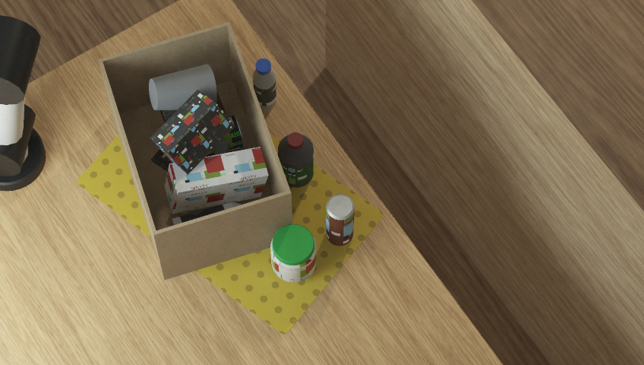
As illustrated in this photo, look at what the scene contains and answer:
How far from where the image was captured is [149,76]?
3093 millimetres

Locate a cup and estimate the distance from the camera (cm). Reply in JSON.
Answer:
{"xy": [181, 87], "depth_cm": 294.0}

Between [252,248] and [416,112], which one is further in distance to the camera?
[416,112]

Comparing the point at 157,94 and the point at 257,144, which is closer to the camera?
the point at 157,94

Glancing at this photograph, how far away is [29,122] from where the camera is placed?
304.7 centimetres

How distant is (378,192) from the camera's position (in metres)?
3.858

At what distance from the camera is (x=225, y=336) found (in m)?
2.988

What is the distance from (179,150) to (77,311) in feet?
1.257

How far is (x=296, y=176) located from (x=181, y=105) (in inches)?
10.96

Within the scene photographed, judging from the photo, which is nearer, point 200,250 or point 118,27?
point 200,250

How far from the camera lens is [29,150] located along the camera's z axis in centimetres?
311.4

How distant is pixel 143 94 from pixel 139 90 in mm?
21

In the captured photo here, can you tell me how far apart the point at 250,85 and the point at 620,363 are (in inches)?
38.64

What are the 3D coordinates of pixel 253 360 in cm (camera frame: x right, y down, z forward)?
(-12.9, 33.4, 296.8)

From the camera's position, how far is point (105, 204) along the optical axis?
3.102 metres

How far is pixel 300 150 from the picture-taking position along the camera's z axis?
3.014 metres

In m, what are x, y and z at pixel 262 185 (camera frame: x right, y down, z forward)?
(-0.113, 0.005, 3.004)

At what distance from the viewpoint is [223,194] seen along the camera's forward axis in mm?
2991

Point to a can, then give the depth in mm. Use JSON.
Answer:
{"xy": [339, 220], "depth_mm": 2948}
